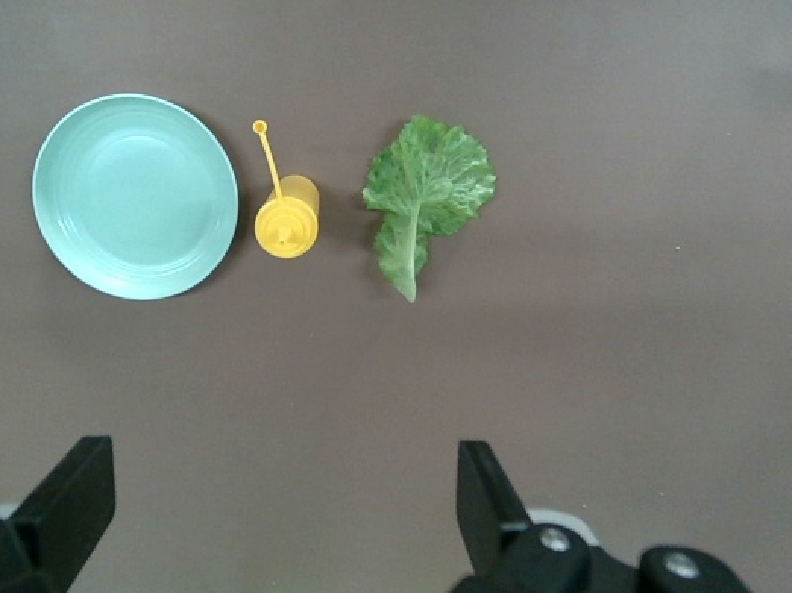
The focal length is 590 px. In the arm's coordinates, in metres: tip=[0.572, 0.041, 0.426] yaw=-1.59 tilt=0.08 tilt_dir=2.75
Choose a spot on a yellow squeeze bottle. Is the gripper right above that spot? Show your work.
Yellow squeeze bottle: at (284, 219)
Where the gripper would land: (327, 219)
Offset right in the picture: about -0.027 m
Offset up in the picture: about 0.023 m
Picture right, in the arm's axes = (cos(yaw), sin(yaw)) = (cos(-1.59), sin(-1.59)) = (-0.019, -1.000)
Picture up, in the arm's axes = (-sin(yaw), cos(yaw)) = (1.000, -0.019)
Move = offset right * picture right + offset up * picture up = -0.027 * (-0.019, -1.000) + 0.023 * (1.000, -0.019) = (0.024, 0.027) m
Goal = tip + move = (0.572, 0.041) + (0.024, 0.027) = (0.596, 0.068) m
Length of the move = sqrt(0.024^2 + 0.027^2) = 0.036 m
Lined up (within 0.02 m)? 0.036 >= 0.02, so no
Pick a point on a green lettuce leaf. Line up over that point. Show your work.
Green lettuce leaf: at (425, 188)
Where the gripper would land: (327, 219)
Offset right in the picture: about 0.094 m
Offset up in the picture: about 0.032 m
Picture right, in the arm's axes = (cos(yaw), sin(yaw)) = (cos(-1.59), sin(-1.59)) = (-0.019, -1.000)
Picture up, in the arm's axes = (-sin(yaw), cos(yaw)) = (1.000, -0.019)
Move = offset right * picture right + offset up * picture up = 0.094 * (-0.019, -1.000) + 0.032 * (1.000, -0.019) = (0.030, -0.095) m
Goal = tip + move = (0.572, 0.041) + (0.030, -0.095) = (0.602, -0.054) m
Length of the move = sqrt(0.030^2 + (-0.095)^2) = 0.100 m
Lined up to begin with (within 0.02 m)? 0.100 >= 0.02, so no
